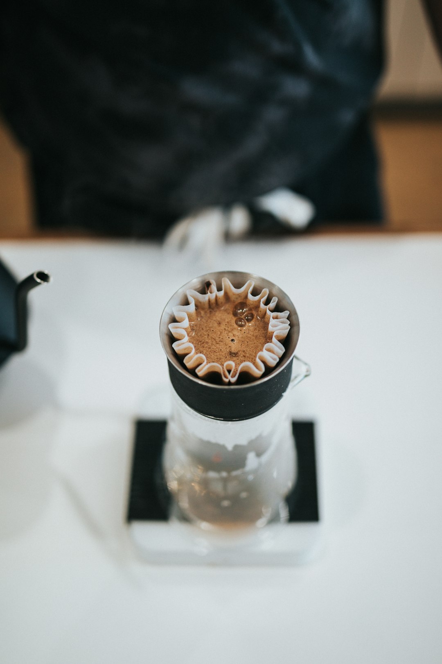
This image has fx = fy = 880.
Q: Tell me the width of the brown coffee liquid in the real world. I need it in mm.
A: 59 mm
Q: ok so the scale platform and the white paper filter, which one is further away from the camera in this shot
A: the scale platform
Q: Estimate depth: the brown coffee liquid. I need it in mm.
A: 625 mm
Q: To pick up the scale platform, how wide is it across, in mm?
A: 139 mm
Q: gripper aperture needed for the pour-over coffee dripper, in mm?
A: 95 mm
